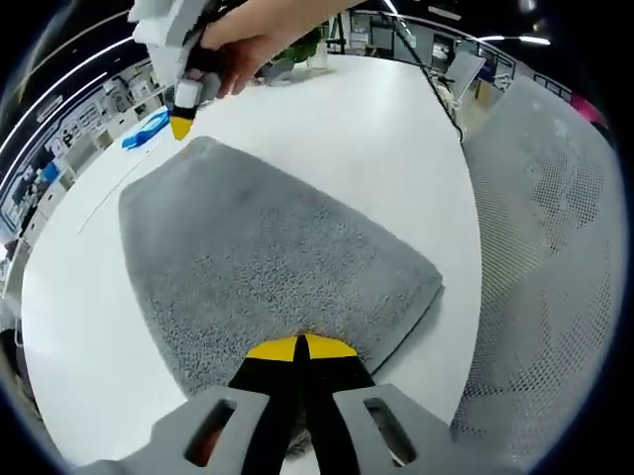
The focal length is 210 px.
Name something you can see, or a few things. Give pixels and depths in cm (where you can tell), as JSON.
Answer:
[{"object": "grey towel", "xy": [267, 247], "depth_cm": 15.1}, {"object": "grey mesh chair", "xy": [555, 247]}, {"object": "pack", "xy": [147, 129], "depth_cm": 38.8}, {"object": "white table", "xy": [396, 139], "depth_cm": 25.9}]

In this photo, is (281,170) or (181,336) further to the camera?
(281,170)

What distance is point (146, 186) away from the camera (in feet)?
0.731

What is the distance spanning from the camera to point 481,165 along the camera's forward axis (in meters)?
0.211

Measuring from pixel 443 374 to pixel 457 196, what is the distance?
0.601 feet

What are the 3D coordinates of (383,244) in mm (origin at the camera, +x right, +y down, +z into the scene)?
(54, 3, 147)

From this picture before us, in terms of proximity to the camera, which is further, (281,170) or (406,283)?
(281,170)

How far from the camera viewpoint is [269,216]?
169 millimetres

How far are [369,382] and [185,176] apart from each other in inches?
10.52

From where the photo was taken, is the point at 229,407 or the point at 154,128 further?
the point at 154,128

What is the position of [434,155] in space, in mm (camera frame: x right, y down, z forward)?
(172, -116, 235)

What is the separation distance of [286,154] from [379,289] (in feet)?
0.634

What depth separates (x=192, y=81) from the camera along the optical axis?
0.120 meters

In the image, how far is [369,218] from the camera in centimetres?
16.2

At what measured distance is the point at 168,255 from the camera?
153 millimetres

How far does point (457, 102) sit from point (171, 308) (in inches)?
48.15

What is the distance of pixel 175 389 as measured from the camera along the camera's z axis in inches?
3.98

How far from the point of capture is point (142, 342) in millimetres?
120
